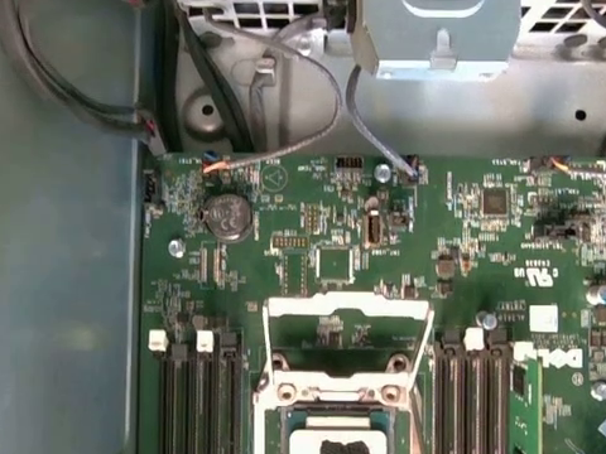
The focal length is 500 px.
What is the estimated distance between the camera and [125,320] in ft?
0.715

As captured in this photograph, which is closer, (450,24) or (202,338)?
(450,24)

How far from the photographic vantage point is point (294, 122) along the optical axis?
0.825 ft

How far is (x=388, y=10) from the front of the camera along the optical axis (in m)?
0.154

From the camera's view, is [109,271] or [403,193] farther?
[403,193]

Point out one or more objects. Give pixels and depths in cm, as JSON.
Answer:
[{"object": "cpu cover", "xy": [350, 307], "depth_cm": 22.3}]

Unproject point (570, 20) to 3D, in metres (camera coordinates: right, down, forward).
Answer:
(0.123, -0.095, 0.230)

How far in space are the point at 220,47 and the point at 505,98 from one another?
0.145 m

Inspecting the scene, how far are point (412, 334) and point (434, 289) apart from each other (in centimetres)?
2.3

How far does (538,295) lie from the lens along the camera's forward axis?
226mm

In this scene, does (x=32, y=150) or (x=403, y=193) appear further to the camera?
(x=403, y=193)

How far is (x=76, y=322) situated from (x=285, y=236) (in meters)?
0.096

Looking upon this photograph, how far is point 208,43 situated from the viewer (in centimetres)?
25.4

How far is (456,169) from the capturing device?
23.2cm

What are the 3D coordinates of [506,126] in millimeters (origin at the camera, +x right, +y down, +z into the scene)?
(101, -50, 247)

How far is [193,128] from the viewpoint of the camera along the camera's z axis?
252 millimetres

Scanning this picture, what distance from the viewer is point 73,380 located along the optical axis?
0.171 metres

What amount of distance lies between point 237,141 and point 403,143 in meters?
0.081
